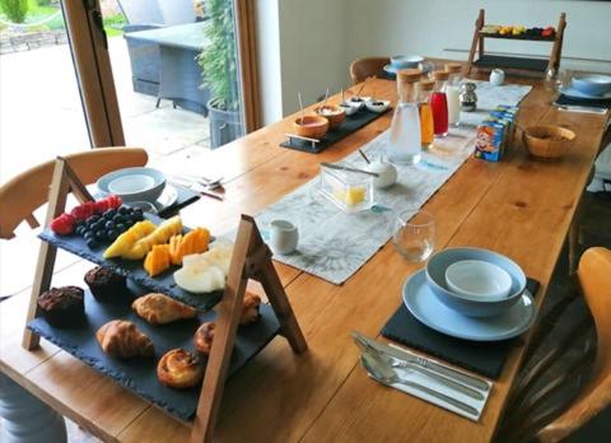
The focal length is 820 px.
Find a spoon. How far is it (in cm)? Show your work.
Pixel: (396, 379)
Endpoints: (360, 360), (476, 413)
Apparent span = √((476 − 360)² + (413 − 360)²) = 128 px
Real span ≈ 22.7 cm
Distance from the camera = focal length × real span / apparent span = 820 × 22.7 / 128 = 145.4 cm
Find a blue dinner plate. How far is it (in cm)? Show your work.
Pixel: (462, 322)
Endpoints: (404, 301), (528, 327)
Apparent span = √((528 − 404)² + (327 − 301)²) = 127 px
Real span ≈ 24.4 cm
Distance from the camera = focal length × real span / apparent span = 820 × 24.4 / 127 = 157.5 cm
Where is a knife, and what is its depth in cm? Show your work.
Pixel: (425, 363)
Endpoints: (353, 335), (489, 388)
Apparent span = √((489 − 353)² + (388 − 335)²) = 146 px
Real span ≈ 26.0 cm
Distance from the camera = focal length × real span / apparent span = 820 × 26.0 / 146 = 146.0 cm
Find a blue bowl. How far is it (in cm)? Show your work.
Pixel: (472, 301)
Endpoints: (427, 273), (522, 293)
Apparent span = √((522 − 427)² + (293 − 273)²) = 97 px
Real span ≈ 18.5 cm
Distance from the camera = focal length × real span / apparent span = 820 × 18.5 / 97 = 156.4 cm
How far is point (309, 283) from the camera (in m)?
1.717
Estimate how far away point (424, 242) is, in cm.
180.3
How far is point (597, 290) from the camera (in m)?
1.633
